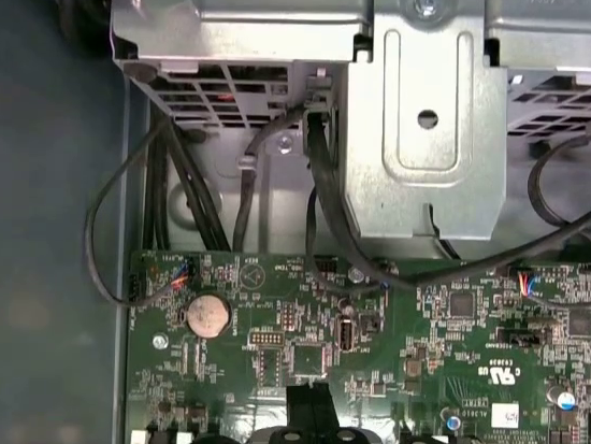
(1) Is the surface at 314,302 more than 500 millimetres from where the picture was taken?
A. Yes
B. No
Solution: B
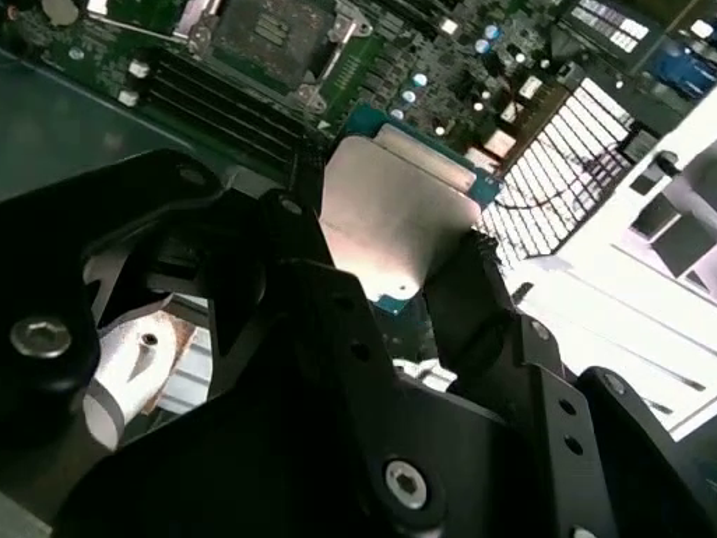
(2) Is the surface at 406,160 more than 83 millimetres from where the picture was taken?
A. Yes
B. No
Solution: A
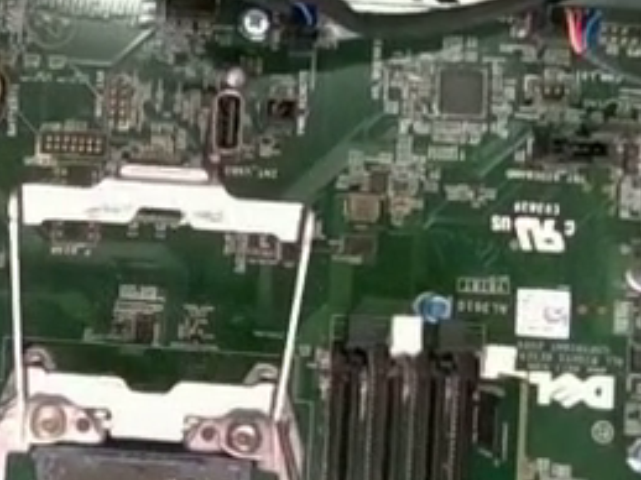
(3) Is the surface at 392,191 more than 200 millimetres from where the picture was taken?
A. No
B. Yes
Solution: B
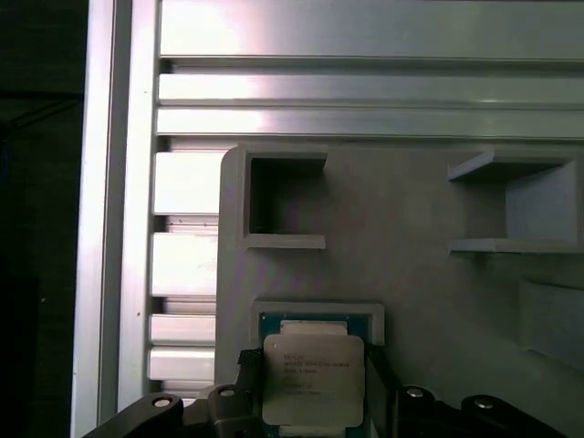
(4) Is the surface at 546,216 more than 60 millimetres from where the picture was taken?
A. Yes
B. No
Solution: A
